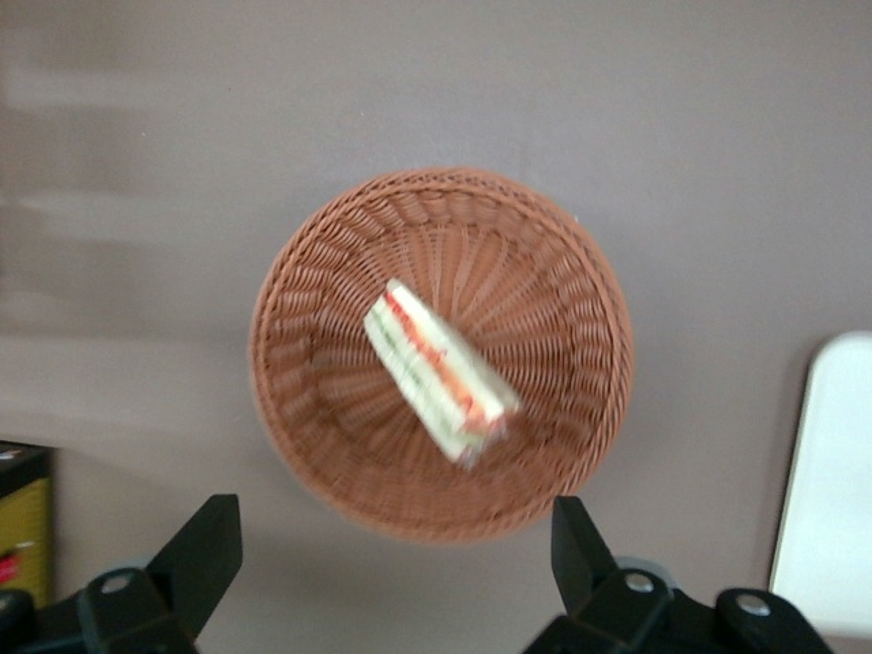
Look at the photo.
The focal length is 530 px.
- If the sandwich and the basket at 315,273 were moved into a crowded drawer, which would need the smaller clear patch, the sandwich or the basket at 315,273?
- The sandwich.
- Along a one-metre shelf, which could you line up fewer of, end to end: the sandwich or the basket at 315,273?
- The basket.
